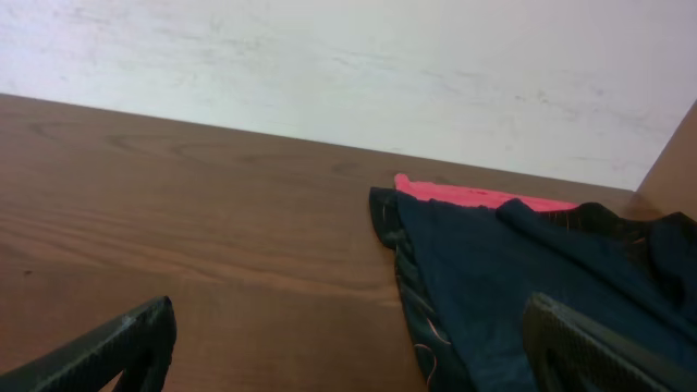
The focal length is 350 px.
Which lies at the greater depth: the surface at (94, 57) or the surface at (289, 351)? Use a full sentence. Between the surface at (94, 57) and the surface at (289, 351), the greater distance from the camera belongs to the surface at (94, 57).
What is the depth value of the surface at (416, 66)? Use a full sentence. The z-distance from the camera to the surface at (416, 66) is 54.6 cm.
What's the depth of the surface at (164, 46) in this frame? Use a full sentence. The surface at (164, 46) has a depth from the camera of 54.3 cm.
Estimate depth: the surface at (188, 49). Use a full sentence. From the lens, the surface at (188, 49) is about 54.4 cm away.
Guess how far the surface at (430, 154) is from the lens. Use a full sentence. From where the picture was taken, the surface at (430, 154) is about 61.6 cm away.
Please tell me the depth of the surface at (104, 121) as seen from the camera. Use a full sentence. The surface at (104, 121) is at a depth of 55.6 cm.
